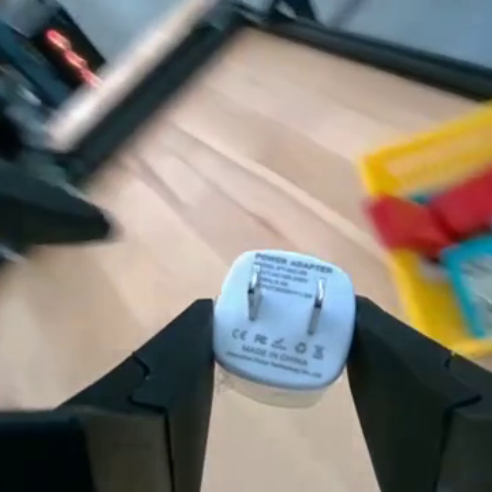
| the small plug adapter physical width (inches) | 1.2 |
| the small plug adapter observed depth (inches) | 3.8 |
